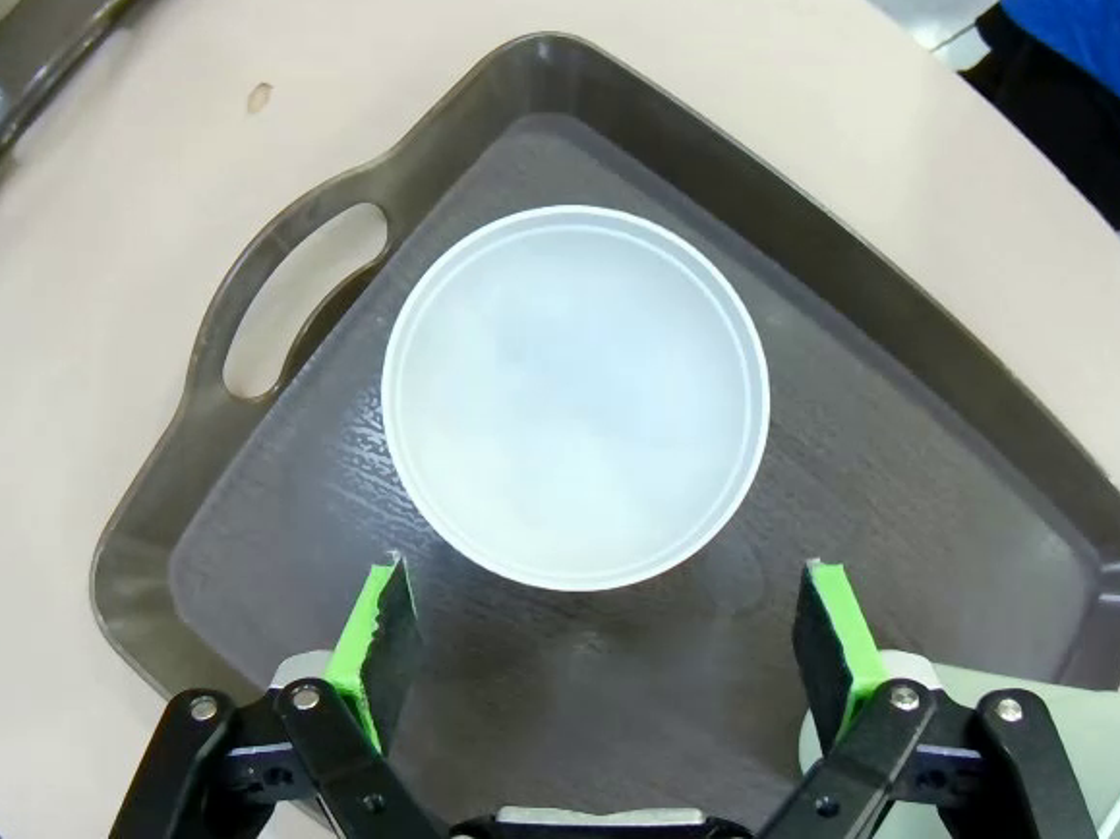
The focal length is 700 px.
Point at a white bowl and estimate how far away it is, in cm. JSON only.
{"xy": [575, 395], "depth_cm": 24.5}
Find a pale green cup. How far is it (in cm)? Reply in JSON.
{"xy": [1109, 760], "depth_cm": 10.1}
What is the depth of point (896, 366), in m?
0.27
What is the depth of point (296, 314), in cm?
24.8
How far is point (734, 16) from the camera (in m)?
0.30
